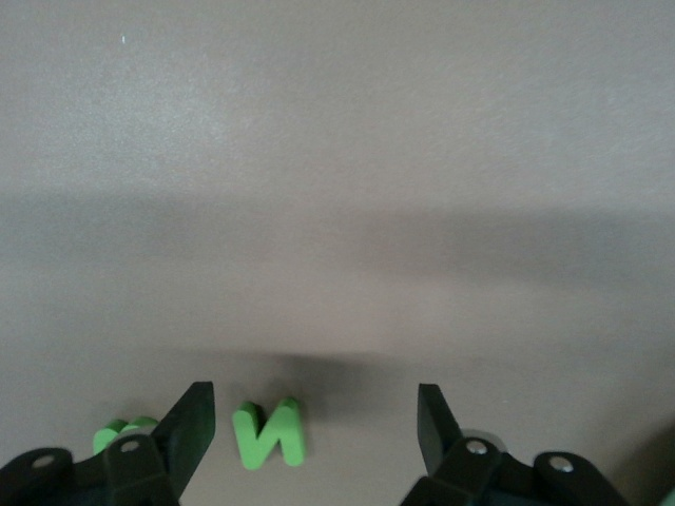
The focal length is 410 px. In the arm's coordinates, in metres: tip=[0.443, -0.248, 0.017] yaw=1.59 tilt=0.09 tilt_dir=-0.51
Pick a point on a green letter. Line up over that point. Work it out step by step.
Green letter: pixel (282, 429)
Spot straight below the gripper: (321, 380)
Offset right in the image: about -0.018 m
Offset up in the image: about -0.022 m
Image right, in the arm's axes = (cos(yaw), sin(yaw)) = (cos(1.59), sin(1.59)) = (-0.019, 1.000)
Image up, in the arm's axes = (-sin(yaw), cos(yaw)) = (-1.000, -0.019)
Move = offset right * image right + offset up * image up = -0.018 * (-0.019, 1.000) + (-0.022) * (-1.000, -0.019) = (0.022, -0.018) m
Goal = tip + move = (0.443, -0.248) + (0.022, -0.018) = (0.465, -0.266) m
Length of the move = sqrt(0.022^2 + (-0.018)^2) = 0.028 m
Lined up before moving (within 0.02 m)? 0.028 >= 0.02, so no
